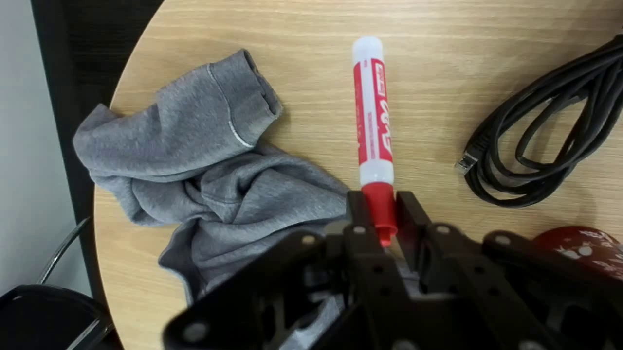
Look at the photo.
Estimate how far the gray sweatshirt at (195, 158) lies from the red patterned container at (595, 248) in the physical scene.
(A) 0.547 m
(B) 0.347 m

(B) 0.347 m

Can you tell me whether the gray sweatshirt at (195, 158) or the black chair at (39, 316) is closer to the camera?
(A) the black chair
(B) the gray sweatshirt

(B) the gray sweatshirt

